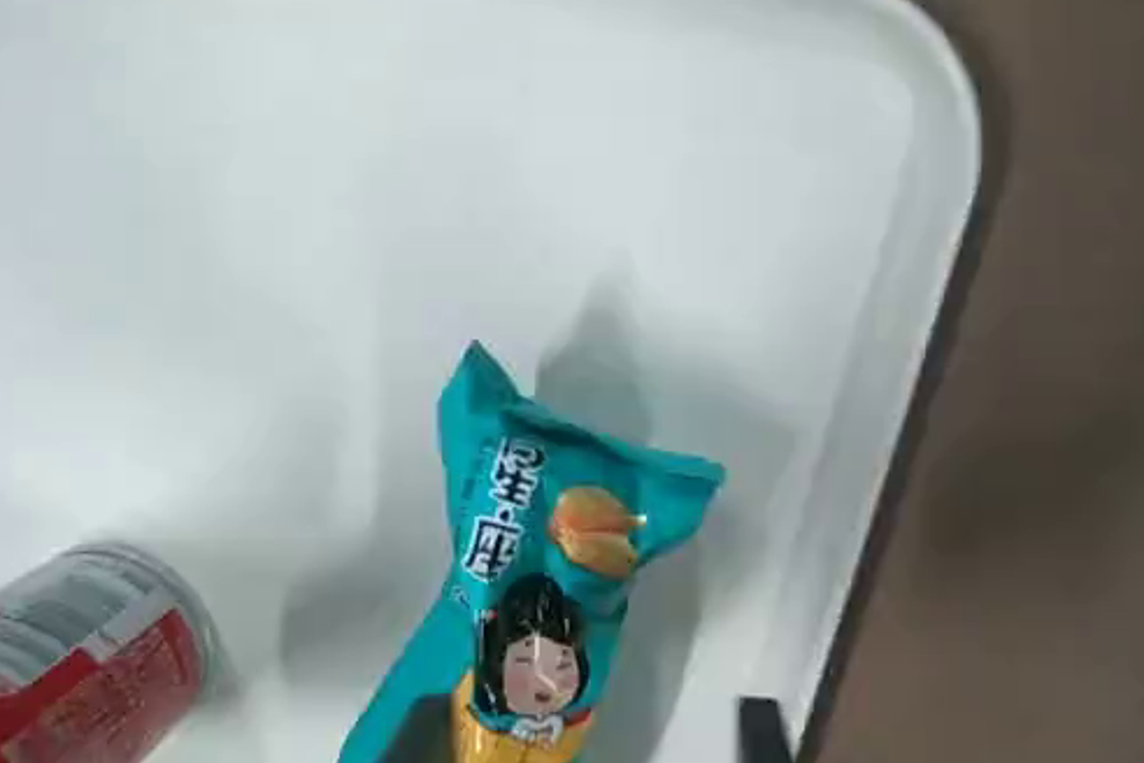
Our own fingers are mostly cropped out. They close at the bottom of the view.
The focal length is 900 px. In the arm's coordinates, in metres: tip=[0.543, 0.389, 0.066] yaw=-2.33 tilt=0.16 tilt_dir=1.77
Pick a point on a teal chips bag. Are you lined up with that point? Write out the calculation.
Teal chips bag: pixel (535, 638)
Spot straight below the gripper: (619, 657)
Offset right in the image ≈ -0.014 m
Offset up in the image ≈ 0.010 m
Image right, in the arm's axes = (cos(yaw), sin(yaw)) = (cos(-2.33), sin(-2.33)) = (-0.688, -0.725)
Image up, in the arm's axes = (-sin(yaw), cos(yaw)) = (0.725, -0.688)
Move = offset right × image right + offset up × image up = -0.014 × (-0.688, -0.725) + 0.010 × (0.725, -0.688) = (0.017, 0.003) m
Goal = tip + move = (0.543, 0.389) + (0.017, 0.003) = (0.560, 0.392) m
Length of the move = √(0.017² + 0.003²) = 0.017 m
Lined up (within 0.02 m)? 0.017 < 0.02, so yes
